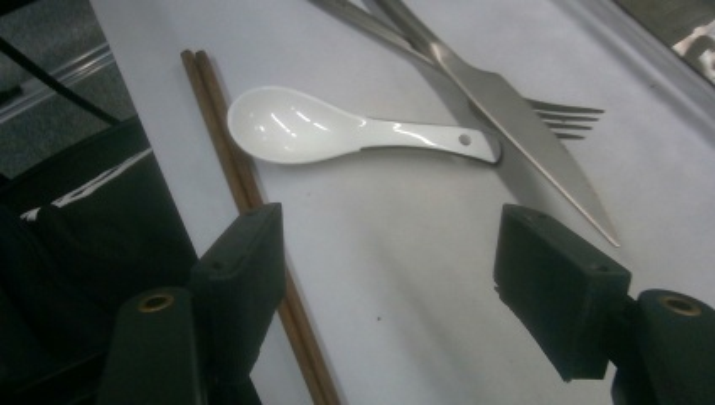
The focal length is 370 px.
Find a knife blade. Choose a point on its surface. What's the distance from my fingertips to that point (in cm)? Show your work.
Where the fingertips would meet: pixel (386, 224), depth: about 11.2 cm
Knife blade: pixel (521, 127), depth: about 16.8 cm
Ahead = object depth - fingertip depth = 16.8 - 11.2 = 5.6 cm
Right of the fingertips: about 6.7 cm
Down from the fingertips: about -4.1 cm
Distance = sqrt(ahead^2 + right^2 + down^2) = sqrt(5.6^2 + 6.7^2 + (-4.1)^2) = 9.6 cm
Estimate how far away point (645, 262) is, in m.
0.160
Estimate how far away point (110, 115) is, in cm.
103.1
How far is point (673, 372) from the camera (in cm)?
5.0
